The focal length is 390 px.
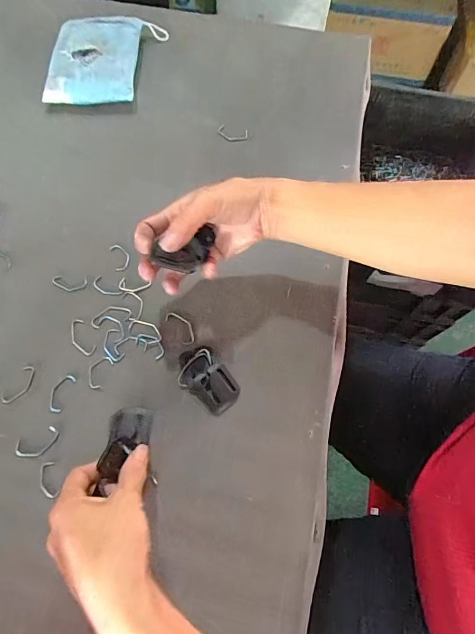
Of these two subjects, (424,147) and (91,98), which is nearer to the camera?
(91,98)

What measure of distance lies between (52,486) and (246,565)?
0.577 ft

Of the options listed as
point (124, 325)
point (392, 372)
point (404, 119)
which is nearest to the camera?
point (124, 325)

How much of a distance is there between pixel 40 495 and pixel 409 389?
41.5cm

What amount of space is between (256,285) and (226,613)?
286mm

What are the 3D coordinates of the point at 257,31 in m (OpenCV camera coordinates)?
(0.030, -0.417, 0.570)

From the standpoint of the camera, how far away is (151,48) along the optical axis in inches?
23.11

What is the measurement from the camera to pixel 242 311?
1.329 ft

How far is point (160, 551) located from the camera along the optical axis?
311 millimetres

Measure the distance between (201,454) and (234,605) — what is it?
115 millimetres

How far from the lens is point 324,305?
401 mm

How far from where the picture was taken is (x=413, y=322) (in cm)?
75.9

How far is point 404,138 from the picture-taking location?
0.70 metres

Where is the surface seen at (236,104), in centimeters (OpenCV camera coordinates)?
(-0.1, -30.3, 55.5)

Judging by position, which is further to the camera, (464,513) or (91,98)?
(91,98)

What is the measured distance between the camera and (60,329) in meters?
0.39

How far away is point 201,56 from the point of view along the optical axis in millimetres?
575

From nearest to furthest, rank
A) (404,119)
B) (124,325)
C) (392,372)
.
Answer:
(124,325), (392,372), (404,119)

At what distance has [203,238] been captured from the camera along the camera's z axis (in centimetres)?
35.4

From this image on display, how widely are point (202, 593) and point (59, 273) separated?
332mm

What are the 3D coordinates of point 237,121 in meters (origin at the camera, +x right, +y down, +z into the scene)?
(0.000, -0.280, 0.556)

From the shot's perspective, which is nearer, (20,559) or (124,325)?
(20,559)

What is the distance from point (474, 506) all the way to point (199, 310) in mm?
298
